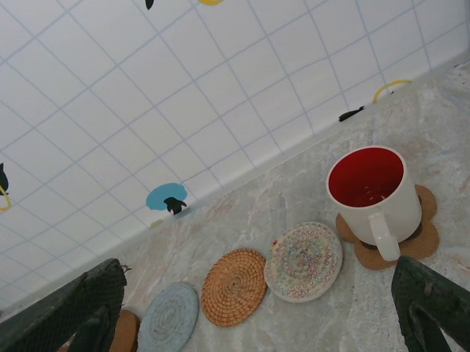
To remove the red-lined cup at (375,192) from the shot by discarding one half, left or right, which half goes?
right
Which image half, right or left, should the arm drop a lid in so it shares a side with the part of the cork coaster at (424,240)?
right
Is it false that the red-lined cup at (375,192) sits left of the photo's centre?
yes
